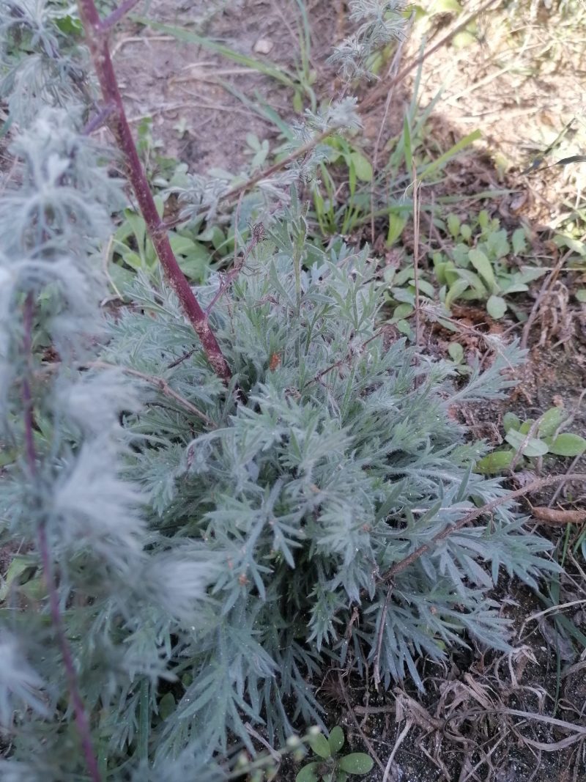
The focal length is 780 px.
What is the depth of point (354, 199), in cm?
80.7
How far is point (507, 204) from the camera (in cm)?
80.5
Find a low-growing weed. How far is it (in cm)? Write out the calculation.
Location: (483, 265)
Edges: (446, 226), (523, 316)
Size in the image = √((523 − 446)² + (316 − 226)²) = 118 px
Actual size ≈ 11.6 cm
Depth = focal length × actual size / size in the image = 780 × 11.6 / 118 = 76.7 cm
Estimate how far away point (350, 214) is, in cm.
80.5
